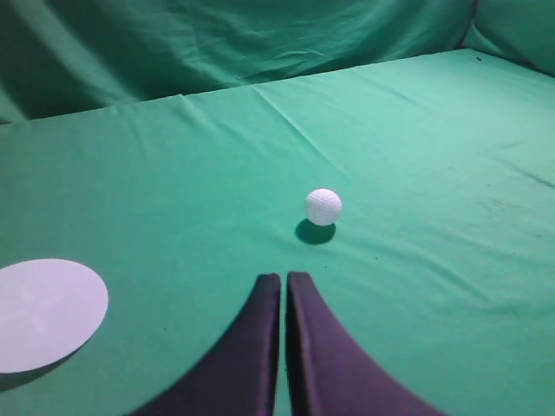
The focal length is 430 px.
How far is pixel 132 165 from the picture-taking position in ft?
1.868

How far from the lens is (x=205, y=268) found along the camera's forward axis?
0.418 meters

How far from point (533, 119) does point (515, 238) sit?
336 mm

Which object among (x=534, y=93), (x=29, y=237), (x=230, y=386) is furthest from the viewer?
(x=534, y=93)

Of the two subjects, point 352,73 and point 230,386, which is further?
point 352,73

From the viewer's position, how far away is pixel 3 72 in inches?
25.29

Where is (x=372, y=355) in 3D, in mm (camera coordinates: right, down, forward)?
(76, 130, 343)

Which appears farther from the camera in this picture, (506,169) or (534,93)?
(534,93)

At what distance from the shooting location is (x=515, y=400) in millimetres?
315

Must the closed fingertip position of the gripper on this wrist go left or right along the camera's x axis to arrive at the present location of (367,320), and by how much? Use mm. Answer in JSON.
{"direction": "right", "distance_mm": 75}

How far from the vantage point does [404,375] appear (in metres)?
0.330

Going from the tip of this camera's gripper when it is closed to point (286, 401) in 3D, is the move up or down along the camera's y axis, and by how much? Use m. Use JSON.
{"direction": "down", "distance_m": 0.121}

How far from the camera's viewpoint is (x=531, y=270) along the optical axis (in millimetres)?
422

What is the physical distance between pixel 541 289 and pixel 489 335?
0.284 feet

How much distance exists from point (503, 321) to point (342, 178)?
0.811 ft

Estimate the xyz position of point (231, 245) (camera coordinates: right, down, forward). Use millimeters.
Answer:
(-49, 55, 444)

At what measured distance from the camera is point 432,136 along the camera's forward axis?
645mm

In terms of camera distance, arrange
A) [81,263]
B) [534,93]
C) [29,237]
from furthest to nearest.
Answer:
1. [534,93]
2. [29,237]
3. [81,263]

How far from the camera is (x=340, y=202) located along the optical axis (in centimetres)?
45.7

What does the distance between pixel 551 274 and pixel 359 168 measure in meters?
0.244

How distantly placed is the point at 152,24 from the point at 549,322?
26.68 inches

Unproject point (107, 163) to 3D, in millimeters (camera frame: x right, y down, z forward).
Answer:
(-226, -39, 571)

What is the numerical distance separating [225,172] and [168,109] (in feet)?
0.720

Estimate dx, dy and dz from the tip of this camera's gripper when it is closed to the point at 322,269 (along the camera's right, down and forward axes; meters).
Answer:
(0.041, 0.043, 0.299)

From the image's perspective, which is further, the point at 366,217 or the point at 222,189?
the point at 222,189

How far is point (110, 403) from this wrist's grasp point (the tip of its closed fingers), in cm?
25.4

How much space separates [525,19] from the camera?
87.6cm
